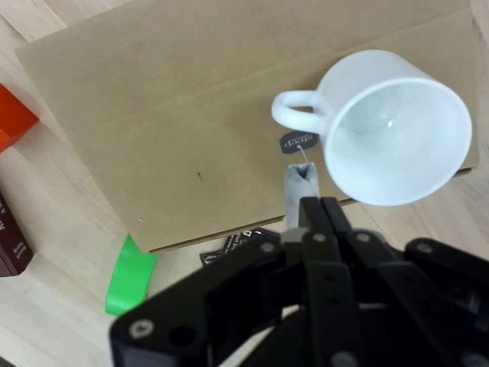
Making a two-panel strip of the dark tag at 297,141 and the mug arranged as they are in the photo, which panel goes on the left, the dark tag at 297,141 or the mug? the dark tag
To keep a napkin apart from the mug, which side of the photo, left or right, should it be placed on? left
